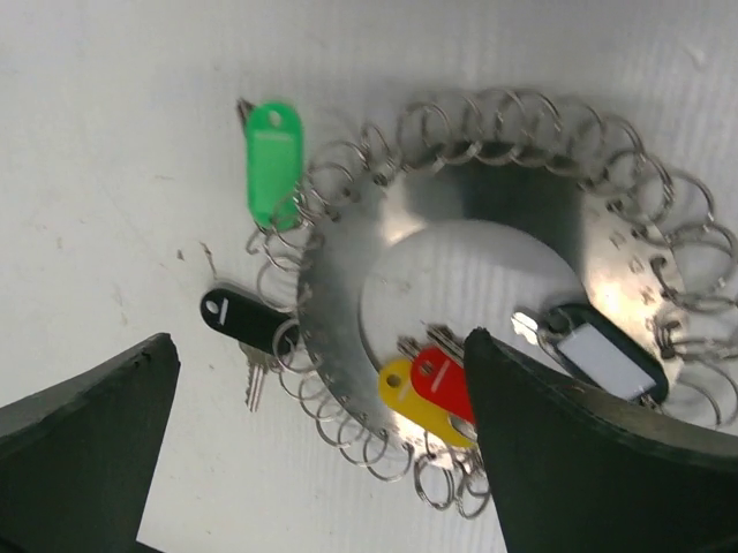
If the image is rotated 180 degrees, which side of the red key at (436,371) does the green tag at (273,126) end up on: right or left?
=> right
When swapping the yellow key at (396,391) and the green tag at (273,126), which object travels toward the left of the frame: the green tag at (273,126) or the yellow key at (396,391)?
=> the yellow key
